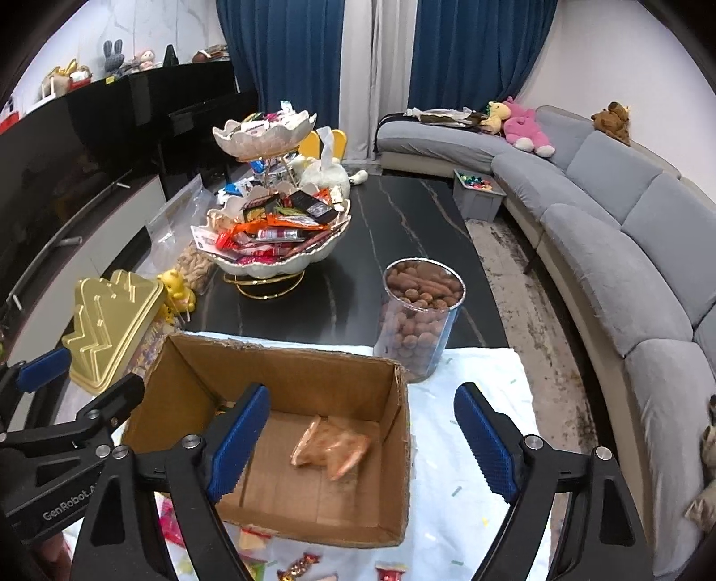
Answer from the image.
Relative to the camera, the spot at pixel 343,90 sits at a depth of 176.0 centimeters.
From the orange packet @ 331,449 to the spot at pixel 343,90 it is 246.2 centimeters.
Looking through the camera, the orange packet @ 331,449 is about 28.4 centimeters away.
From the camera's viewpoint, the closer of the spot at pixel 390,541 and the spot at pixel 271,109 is the spot at pixel 390,541.
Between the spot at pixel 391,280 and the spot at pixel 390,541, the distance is 26.8 centimeters.
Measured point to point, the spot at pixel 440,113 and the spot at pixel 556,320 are 162.2 centimeters apart.
